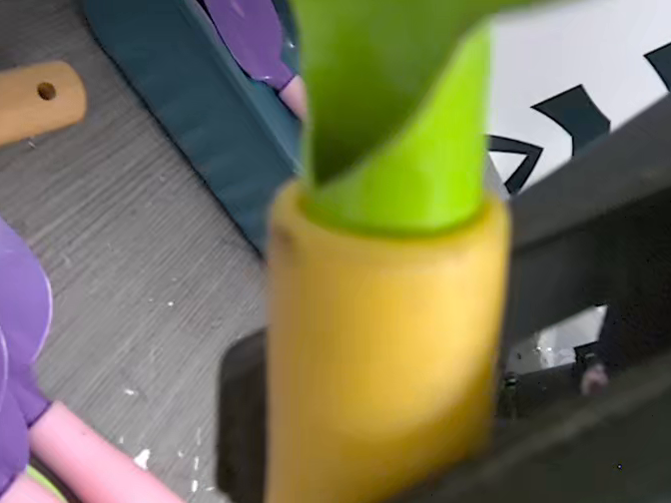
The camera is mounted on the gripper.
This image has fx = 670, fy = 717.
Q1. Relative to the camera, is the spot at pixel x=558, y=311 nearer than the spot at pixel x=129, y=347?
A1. yes

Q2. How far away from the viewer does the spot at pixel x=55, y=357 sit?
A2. 25.4cm

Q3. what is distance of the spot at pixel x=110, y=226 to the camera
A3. 29.3cm

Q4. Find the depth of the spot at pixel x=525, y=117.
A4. 74.8cm

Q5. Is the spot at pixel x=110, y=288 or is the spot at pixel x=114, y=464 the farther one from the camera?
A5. the spot at pixel x=110, y=288

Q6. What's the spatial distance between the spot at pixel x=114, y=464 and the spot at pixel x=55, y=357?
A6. 4.7cm

